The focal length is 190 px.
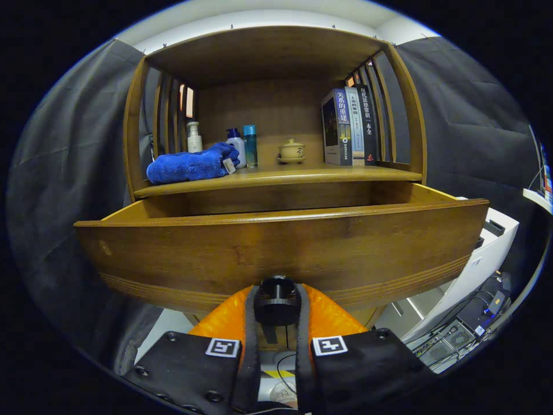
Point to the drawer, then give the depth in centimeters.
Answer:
(282, 248), 14.4 centimeters

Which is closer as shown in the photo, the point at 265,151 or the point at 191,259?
the point at 191,259

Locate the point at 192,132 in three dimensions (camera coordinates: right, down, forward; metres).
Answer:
(-0.262, -0.272, 0.506)

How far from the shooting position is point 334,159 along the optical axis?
1.643ft

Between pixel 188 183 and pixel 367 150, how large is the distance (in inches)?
17.06

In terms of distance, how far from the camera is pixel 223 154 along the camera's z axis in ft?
1.241

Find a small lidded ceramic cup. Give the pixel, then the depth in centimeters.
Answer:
(291,151), 54.1 centimeters

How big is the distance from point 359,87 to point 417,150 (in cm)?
27.6

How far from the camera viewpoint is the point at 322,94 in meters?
0.550

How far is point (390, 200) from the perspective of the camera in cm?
35.6

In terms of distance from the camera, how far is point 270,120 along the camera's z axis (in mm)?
592

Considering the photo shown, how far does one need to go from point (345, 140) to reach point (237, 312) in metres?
0.477

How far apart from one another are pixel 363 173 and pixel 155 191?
1.229 ft

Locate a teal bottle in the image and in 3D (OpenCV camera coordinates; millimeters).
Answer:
(250, 146), at (-80, -214, 543)

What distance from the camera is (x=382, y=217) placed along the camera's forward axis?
13.7cm

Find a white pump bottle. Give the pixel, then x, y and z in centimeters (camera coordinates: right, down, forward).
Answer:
(194, 137), at (-25.5, -25.2, 51.0)

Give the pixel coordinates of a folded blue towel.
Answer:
(191, 164)

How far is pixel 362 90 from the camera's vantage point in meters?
0.374

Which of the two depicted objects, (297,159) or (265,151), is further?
(265,151)

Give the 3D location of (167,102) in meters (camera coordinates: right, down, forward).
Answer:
(-0.284, -0.318, 0.353)

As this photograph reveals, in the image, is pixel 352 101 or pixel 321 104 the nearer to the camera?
pixel 352 101

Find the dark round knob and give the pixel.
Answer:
(276, 295)

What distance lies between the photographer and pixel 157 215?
32.9cm
